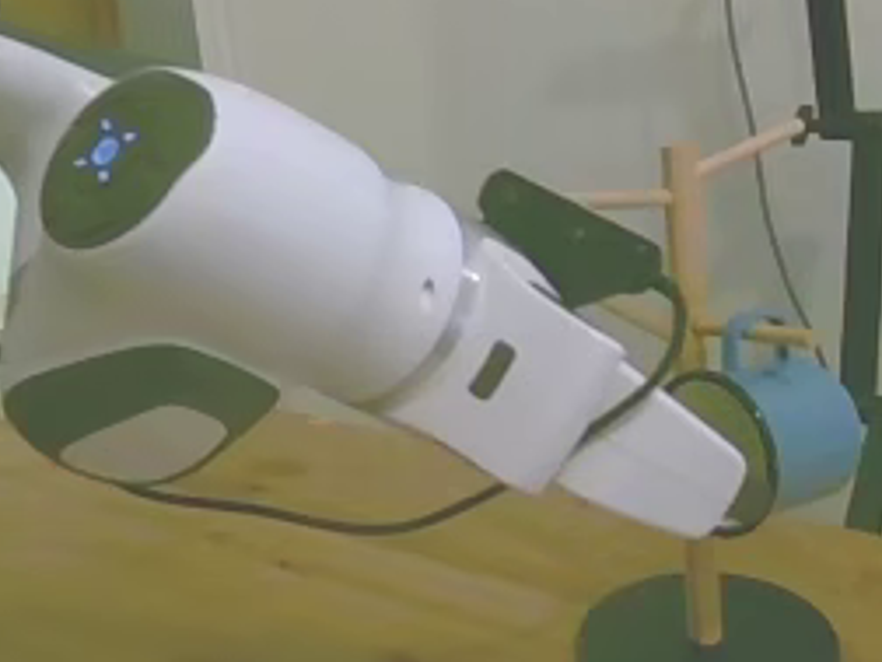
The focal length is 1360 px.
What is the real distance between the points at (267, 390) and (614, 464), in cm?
12.5
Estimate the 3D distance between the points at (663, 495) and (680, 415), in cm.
3.1
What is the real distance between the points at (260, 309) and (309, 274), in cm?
2.0
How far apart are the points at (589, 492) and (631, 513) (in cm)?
1.9
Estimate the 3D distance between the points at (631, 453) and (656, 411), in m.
0.017
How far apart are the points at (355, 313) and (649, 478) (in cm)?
12.2
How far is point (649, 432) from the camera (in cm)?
48.0
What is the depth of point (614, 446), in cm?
47.9
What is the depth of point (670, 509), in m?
0.492
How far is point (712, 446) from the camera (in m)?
0.491
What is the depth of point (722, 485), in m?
0.499
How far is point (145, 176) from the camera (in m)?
0.430
